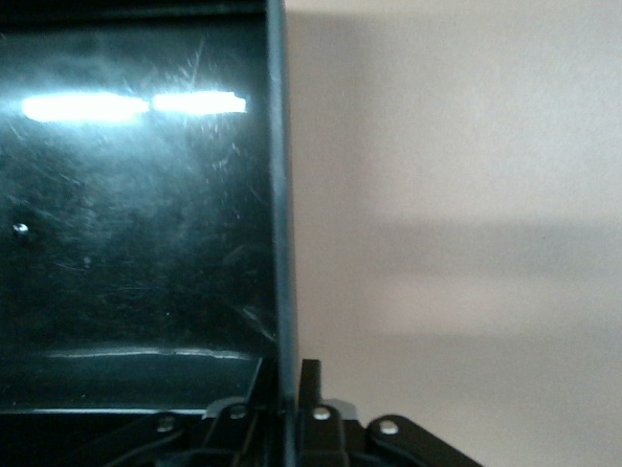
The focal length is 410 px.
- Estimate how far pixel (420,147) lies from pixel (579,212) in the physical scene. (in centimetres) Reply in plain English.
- Straight-line distance, pixel (579,212) to pixel (420,147): 9.0 cm.
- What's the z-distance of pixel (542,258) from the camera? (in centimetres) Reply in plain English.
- Measured from the camera, pixel (542,258) is 21.1 cm away.
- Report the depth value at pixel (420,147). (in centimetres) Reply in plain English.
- The range from the camera to pixel (420,147) is 20.5 cm.
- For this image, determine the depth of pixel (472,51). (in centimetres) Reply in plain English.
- In this image, the depth of pixel (472,51) is roughly 19.7 cm.
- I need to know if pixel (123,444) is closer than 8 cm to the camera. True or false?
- false
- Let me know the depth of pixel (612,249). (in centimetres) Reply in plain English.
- Pixel (612,249) is at a depth of 20.8 cm.
